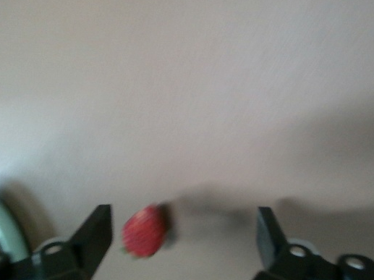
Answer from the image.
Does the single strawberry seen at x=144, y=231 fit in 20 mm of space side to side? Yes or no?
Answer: no
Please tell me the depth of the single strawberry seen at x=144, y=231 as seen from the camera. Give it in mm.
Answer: 207
